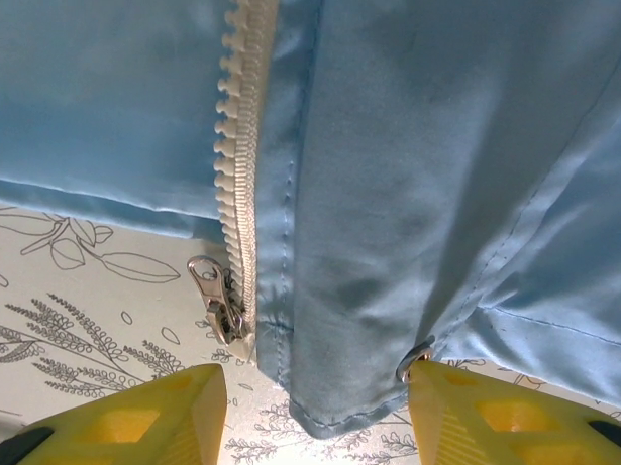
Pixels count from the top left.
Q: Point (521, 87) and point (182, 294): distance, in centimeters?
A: 9.3 centimetres
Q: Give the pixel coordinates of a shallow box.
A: Not in frame
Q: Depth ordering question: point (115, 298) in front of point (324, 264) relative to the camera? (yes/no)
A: No
